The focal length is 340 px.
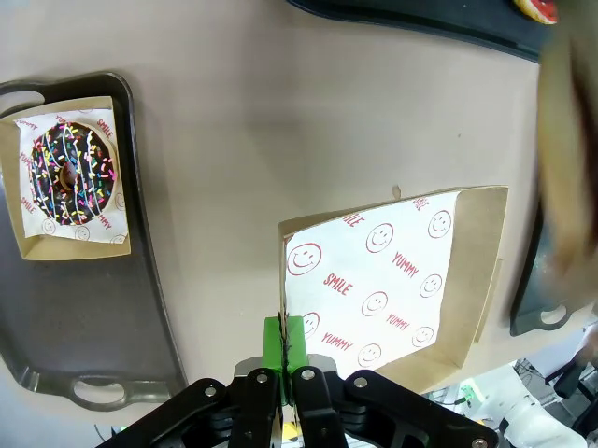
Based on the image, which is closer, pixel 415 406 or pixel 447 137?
pixel 415 406

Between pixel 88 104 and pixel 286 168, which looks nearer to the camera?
pixel 88 104

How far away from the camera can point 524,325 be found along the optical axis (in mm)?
468

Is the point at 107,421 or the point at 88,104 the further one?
the point at 107,421

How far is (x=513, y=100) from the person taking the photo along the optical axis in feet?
1.097

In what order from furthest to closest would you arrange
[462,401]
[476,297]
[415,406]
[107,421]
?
[462,401]
[107,421]
[476,297]
[415,406]

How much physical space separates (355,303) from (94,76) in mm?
277

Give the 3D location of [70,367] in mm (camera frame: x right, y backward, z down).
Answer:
(-307, -369, 188)

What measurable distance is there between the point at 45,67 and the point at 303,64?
25.8cm

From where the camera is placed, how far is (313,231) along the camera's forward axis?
0.152m

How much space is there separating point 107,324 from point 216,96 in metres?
0.285

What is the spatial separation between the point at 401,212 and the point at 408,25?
0.772ft

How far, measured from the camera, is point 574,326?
1.835 feet

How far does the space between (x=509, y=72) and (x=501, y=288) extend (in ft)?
1.023

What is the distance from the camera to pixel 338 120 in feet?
1.036

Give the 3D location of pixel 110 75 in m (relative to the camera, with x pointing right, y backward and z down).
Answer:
(-0.156, -0.239, -0.133)

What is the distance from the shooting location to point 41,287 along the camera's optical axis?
0.319 m

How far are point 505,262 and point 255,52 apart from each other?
16.82 inches

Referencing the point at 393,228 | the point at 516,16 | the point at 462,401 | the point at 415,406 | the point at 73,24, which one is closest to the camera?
the point at 415,406

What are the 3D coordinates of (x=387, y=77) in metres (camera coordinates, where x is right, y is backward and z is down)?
(0.094, -0.306, -0.154)

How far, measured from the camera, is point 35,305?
0.327 metres

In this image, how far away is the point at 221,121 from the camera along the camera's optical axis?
29.8 centimetres

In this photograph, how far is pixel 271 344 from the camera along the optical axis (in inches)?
4.80
